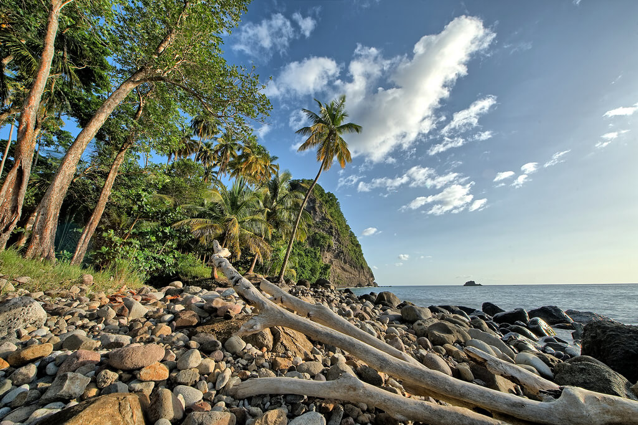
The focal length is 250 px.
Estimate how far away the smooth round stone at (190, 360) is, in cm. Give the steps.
Edge pixels: (177, 360), (201, 360)
Physical size ≈ 24.9 cm
Size in the image = 201 − 177 = 24 px
Depth = focal length × physical size ÷ size in the image = 250 × 24.9 ÷ 24 = 259.4 cm
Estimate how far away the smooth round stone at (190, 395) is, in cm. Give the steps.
Edge pixels: (179, 385), (197, 402)
Physical size ≈ 21.9 cm
Size in the image = √((197 − 179)² + (402 − 385)²) = 25 px
Depth = focal length × physical size ÷ size in the image = 250 × 21.9 ÷ 25 = 219.0 cm
